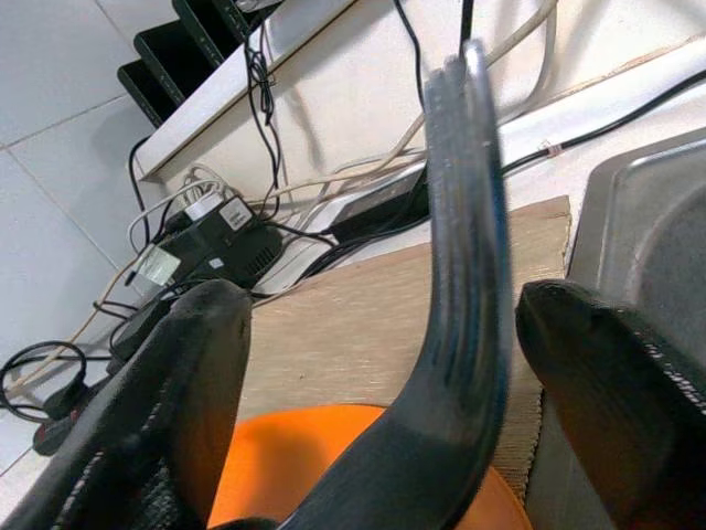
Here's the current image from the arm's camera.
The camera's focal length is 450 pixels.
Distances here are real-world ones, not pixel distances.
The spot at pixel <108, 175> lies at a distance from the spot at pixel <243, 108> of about 31.0 cm.
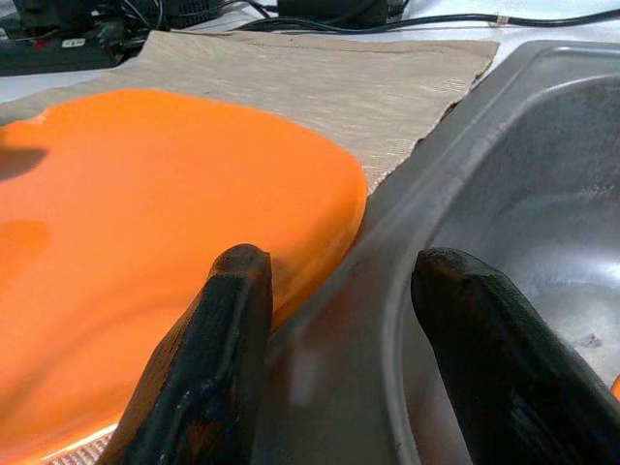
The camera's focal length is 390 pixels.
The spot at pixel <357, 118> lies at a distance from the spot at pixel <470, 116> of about 6.5 cm.
